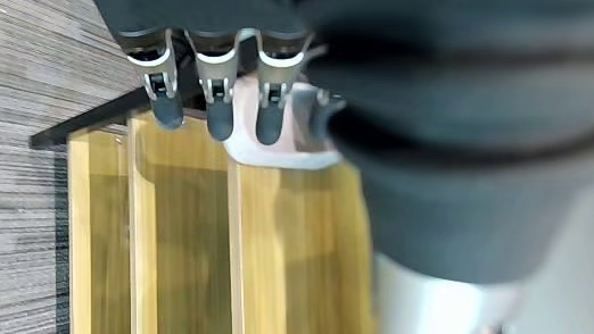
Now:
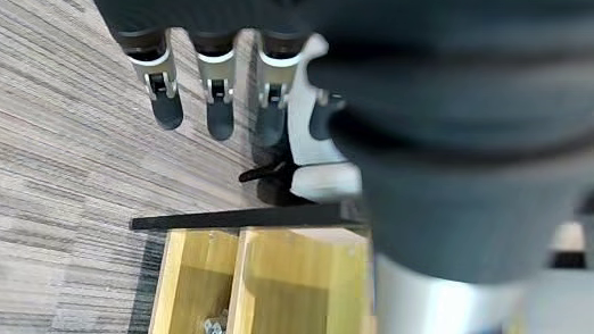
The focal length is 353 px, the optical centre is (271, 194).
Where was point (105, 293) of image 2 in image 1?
[19, 215]
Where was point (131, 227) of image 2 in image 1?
[31, 146]
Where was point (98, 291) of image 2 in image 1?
[10, 214]
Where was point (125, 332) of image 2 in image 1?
[53, 248]
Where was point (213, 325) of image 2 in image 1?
hidden
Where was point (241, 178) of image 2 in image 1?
hidden
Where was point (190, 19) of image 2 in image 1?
on the gripper
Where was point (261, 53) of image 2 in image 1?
on the gripper
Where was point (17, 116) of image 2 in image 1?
out of view
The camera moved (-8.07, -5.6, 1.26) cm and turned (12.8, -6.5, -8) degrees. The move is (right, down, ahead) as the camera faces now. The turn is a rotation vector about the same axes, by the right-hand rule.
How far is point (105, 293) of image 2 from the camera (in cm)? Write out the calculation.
Same point in image 1: (19, 215)
Lens distortion: small
Without the rotation = (19, 215) rotated by (-12.8, 6.5, 8) degrees = (64, 260)
Parallax in x = 64 - 105 = -41 px
Pixels from centre = 64 - 271 = -207 px
Depth = (focal length × move right - pixels from centre × move ahead) / parallax = (353 × (-8.07) - (-207) × 1.26) / (-41) = (-2848.71 - (-260.82)) / (-41) = -2587.89 / (-41) = 63.1 cm
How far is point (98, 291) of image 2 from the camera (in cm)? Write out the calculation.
Same point in image 1: (10, 214)
Lens distortion: small
Without the rotation = (10, 214) rotated by (-12.8, 6.5, 8) degrees = (56, 258)
Parallax in x = 56 - 98 = -42 px
Pixels from centre = 56 - 271 = -215 px
Depth = (focal length × move right - pixels from centre × move ahead) / parallax = (353 × (-8.07) - (-215) × 1.26) / (-42) = (-2848.71 - (-270.9)) / (-42) = -2577.81 / (-42) = 61.4 cm
